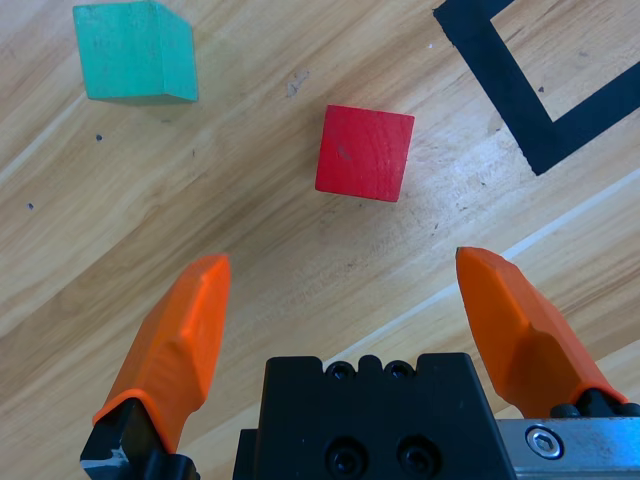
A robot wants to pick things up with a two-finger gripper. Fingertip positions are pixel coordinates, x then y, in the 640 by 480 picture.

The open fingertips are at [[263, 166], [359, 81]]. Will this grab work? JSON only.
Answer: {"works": false, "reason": "slips"}

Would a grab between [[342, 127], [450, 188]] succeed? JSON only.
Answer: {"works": false, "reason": "finger_hits_object"}

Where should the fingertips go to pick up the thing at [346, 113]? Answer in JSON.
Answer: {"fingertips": [[304, 143], [421, 162]]}

